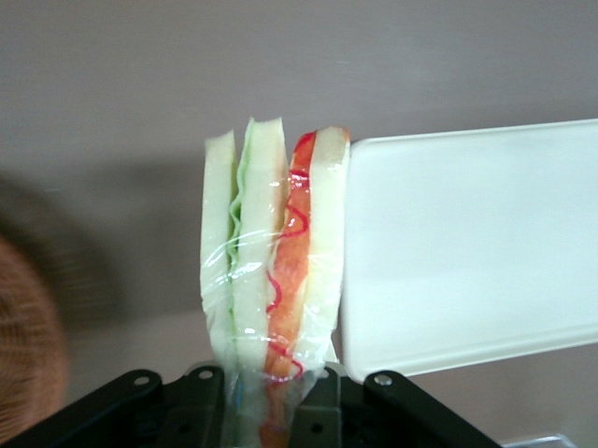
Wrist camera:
The sandwich at <271, 271> is at a depth of 0.120 meters.
The tray at <477, 253> has a depth from the camera of 0.387 meters.
The basket at <29, 345> sits 0.311 meters from the camera.
Seen from the camera, point <540, 328> lies further off than point <32, 161> by about 0.132 meters.
Compared with point <260, 315>, point <551, 108> is farther from the lens by 0.234 meters.
A string stretched from the basket at <29, 345> to point <425, 213> would measure 0.382 meters.
The distance between the lens and point <120, 96> is 0.294 meters.
